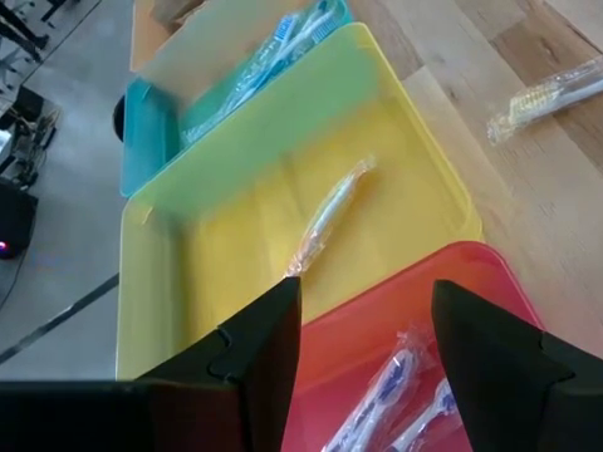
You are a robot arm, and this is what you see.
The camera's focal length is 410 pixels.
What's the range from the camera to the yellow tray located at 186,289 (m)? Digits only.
0.373
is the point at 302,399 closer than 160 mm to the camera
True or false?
false
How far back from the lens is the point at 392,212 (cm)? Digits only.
27.9
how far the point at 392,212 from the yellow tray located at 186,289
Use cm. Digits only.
20.1
